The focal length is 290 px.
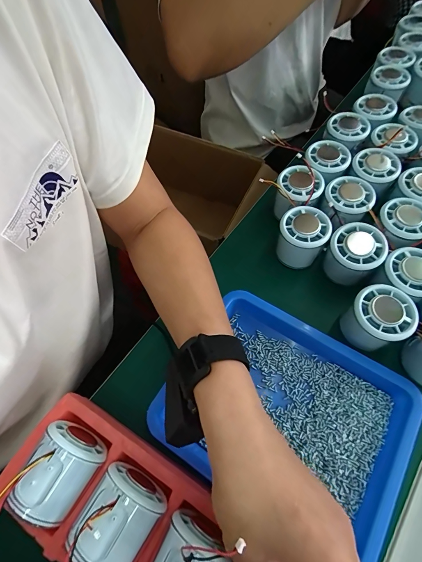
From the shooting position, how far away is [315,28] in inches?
21.62

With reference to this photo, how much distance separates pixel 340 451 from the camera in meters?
0.273

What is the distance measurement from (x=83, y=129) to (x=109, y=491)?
26.4 centimetres

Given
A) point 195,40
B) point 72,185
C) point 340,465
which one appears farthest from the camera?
point 195,40

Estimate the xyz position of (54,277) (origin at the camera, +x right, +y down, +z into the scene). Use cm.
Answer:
(-12.4, -0.3, 23.3)

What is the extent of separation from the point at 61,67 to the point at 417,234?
0.351 metres

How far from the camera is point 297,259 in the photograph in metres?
0.349

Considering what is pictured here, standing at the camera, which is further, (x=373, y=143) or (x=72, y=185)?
(x=373, y=143)

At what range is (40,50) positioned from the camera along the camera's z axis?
15.9cm

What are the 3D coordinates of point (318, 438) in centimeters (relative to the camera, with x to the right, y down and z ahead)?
(10.3, 15.0, 28.0)

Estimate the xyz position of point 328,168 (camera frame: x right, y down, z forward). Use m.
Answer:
(0.149, -0.144, 0.373)

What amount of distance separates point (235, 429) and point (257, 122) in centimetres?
62.0

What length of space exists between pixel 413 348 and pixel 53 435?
346 millimetres

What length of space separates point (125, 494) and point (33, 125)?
255 mm

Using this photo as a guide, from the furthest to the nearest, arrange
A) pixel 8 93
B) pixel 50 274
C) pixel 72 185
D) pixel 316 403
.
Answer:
pixel 316 403
pixel 50 274
pixel 72 185
pixel 8 93

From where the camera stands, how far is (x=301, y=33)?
528 millimetres

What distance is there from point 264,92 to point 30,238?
56.7 centimetres

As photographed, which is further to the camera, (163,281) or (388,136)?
(388,136)

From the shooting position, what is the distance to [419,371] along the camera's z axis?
298 mm

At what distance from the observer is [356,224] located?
326 millimetres

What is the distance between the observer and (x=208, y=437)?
0.192 meters

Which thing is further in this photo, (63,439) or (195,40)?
(195,40)

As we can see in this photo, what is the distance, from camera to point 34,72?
0.160 meters
